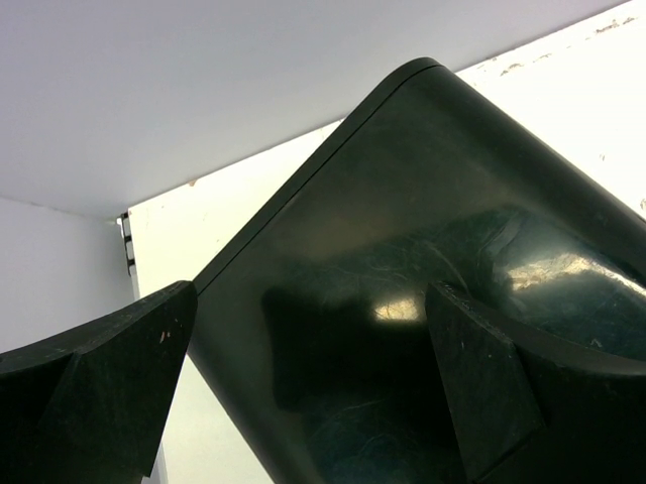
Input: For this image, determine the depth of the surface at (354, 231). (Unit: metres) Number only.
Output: 0.169
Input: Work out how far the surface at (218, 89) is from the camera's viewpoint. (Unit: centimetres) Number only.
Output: 29.0
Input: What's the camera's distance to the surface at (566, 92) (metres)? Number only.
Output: 0.310
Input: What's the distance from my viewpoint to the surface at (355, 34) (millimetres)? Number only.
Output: 272
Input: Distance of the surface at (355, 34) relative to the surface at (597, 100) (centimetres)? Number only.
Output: 19.4
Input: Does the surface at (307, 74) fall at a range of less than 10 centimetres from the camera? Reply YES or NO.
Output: NO
